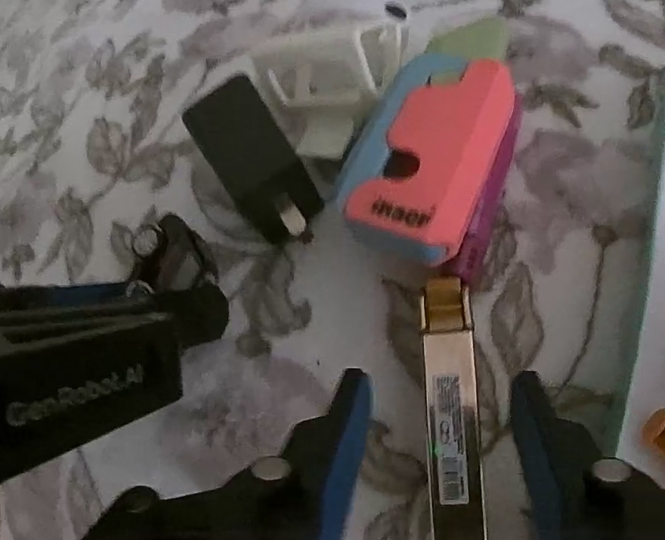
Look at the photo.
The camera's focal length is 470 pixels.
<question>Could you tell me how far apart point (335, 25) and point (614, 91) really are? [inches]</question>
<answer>4.7 in</answer>
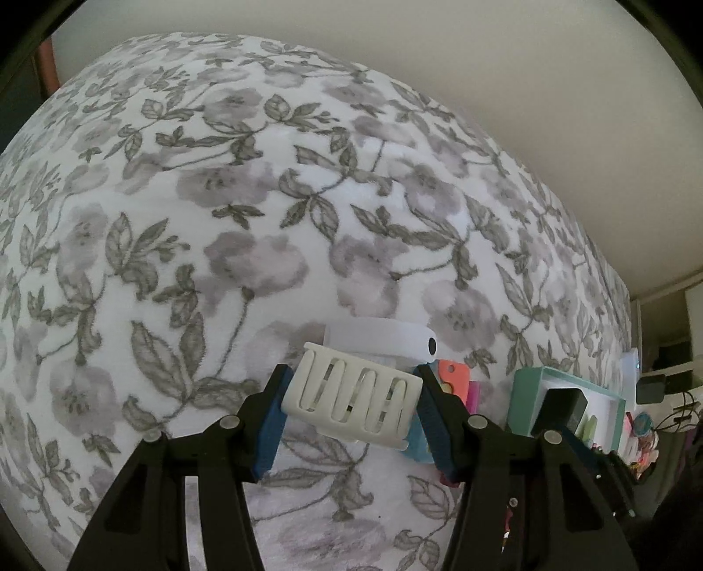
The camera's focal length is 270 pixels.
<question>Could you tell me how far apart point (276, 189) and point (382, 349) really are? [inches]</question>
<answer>5.3 in</answer>
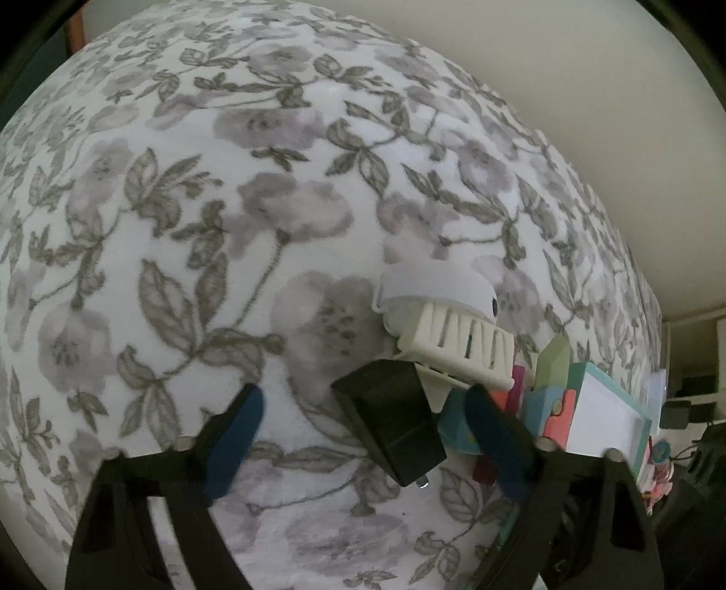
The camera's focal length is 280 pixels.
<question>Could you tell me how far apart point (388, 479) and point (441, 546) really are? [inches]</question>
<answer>3.0 in</answer>
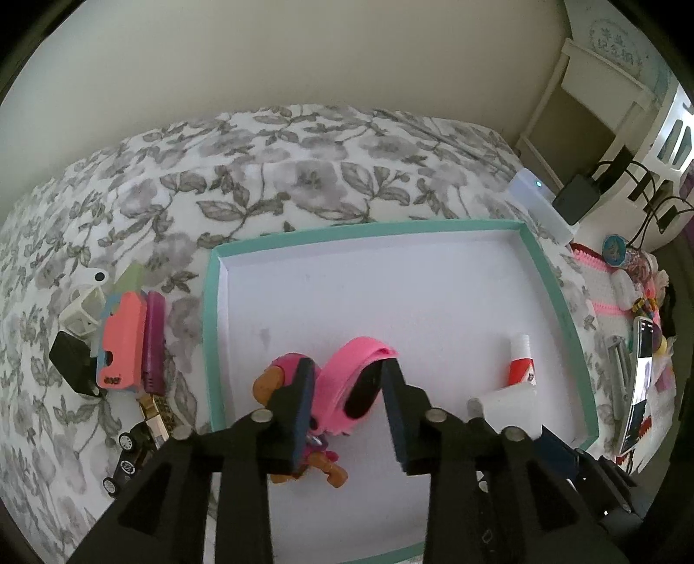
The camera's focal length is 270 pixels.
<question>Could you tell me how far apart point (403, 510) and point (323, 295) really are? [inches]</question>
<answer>6.5 in</answer>
